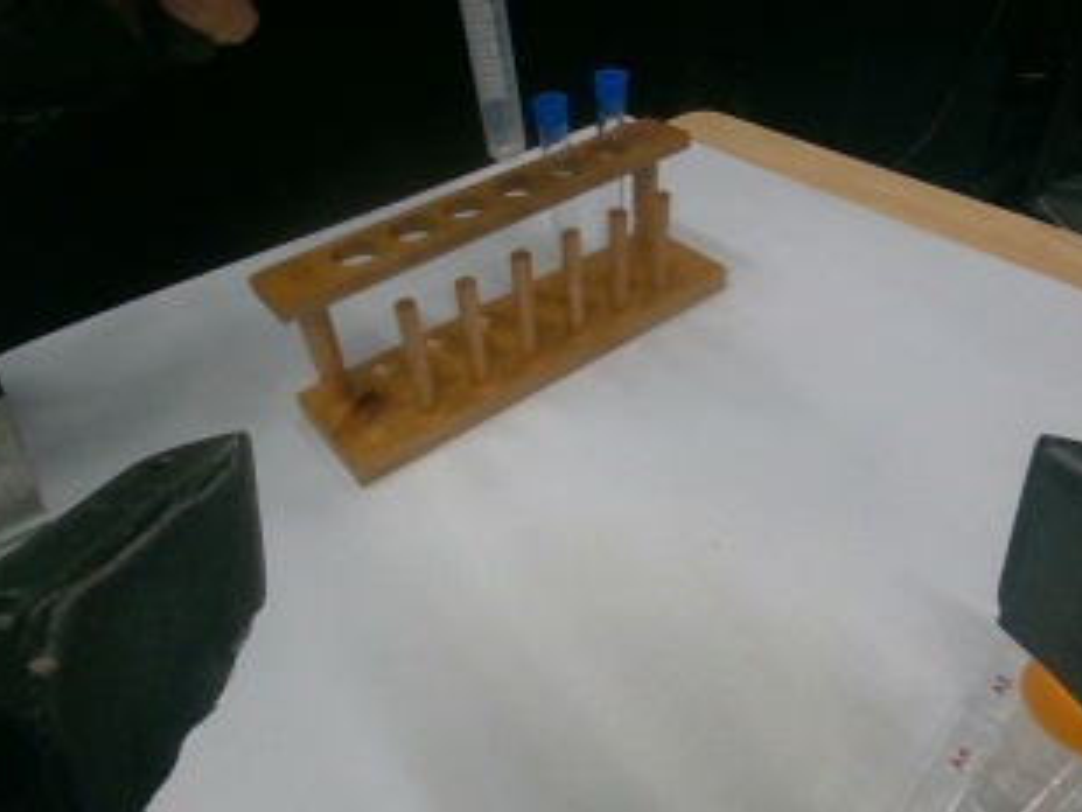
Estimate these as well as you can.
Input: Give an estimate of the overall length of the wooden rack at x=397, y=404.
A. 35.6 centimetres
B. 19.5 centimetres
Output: B
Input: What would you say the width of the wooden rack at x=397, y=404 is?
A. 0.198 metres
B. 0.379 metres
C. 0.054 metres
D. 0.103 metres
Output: D
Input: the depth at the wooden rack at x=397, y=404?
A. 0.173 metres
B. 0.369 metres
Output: B
